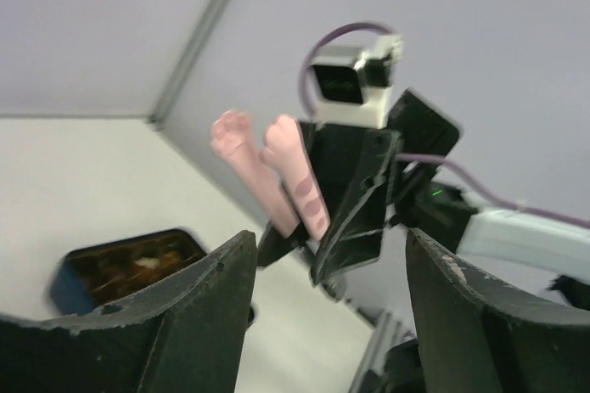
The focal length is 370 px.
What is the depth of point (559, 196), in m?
0.691
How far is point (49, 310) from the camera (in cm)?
40.4
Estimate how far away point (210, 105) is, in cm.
88.2
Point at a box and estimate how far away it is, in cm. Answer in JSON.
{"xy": [126, 261], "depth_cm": 46.7}
